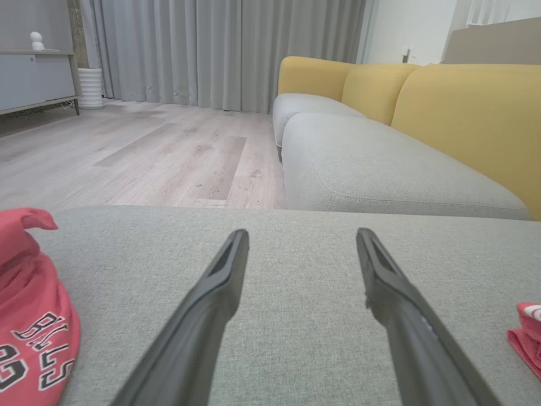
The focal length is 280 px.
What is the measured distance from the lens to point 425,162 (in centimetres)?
73.1

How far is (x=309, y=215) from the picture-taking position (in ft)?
1.32

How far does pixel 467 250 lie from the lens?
0.32m

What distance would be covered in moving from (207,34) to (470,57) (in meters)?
2.78

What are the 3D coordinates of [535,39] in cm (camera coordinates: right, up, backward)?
(105.5, 66.4, -97.8)

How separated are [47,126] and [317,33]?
2.79 meters

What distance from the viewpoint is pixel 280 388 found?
16.8cm

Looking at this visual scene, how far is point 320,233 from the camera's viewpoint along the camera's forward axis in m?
0.34

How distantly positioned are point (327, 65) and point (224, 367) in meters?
2.81

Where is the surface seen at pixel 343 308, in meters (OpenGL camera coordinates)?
(0.062, -0.089, -0.226)

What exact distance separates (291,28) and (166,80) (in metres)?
1.57

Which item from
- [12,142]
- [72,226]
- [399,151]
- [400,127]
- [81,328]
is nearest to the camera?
[81,328]

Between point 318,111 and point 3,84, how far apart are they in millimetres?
1894

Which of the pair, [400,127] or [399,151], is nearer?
[399,151]

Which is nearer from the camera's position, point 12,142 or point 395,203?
point 395,203

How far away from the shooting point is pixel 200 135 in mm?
2265

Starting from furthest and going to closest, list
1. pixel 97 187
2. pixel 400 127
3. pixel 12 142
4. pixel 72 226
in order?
pixel 12 142 → pixel 400 127 → pixel 97 187 → pixel 72 226

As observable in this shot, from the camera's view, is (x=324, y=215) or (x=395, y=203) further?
(x=395, y=203)

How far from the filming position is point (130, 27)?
10.416 feet

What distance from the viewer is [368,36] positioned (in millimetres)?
2917

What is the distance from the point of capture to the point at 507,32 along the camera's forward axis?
111.7cm

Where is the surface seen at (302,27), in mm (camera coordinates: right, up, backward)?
(373, 2011, -3191)

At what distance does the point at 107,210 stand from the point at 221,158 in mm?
1418
